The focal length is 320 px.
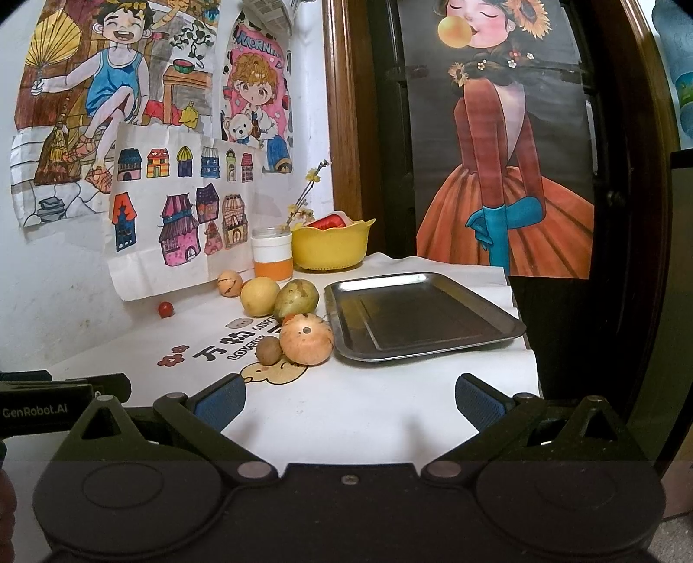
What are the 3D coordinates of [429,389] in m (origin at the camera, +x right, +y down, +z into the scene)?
(0.065, 0.074, 0.252)

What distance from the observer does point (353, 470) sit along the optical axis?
0.056 metres

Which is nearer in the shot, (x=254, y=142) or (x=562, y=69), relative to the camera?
(x=254, y=142)

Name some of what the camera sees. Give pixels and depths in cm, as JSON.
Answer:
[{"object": "green-yellow fruit", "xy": [297, 298], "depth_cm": 40.3}, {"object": "small brown fruit", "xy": [269, 350], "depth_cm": 30.5}, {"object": "yellow round fruit", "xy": [260, 296], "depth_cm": 43.3}, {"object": "empty metal tray", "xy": [427, 346], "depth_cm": 30.0}, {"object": "striped orange melon", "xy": [307, 338], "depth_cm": 29.2}]

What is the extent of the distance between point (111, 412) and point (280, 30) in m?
0.923

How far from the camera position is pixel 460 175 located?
3.003 feet

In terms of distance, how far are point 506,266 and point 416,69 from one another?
71.2 cm

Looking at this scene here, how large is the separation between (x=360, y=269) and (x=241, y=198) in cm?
30.4

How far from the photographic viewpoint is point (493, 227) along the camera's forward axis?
92.8cm

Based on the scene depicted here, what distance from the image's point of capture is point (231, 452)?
60 mm

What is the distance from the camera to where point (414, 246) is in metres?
1.034

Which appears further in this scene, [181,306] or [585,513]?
[181,306]

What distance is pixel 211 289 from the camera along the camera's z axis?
54.9cm

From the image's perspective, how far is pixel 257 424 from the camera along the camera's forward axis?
22.0 cm

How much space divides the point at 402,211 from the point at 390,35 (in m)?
0.643

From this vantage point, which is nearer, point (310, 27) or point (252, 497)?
point (252, 497)

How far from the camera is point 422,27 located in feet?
2.566

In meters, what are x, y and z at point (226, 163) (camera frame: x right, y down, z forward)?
(-0.236, -0.260, 0.550)
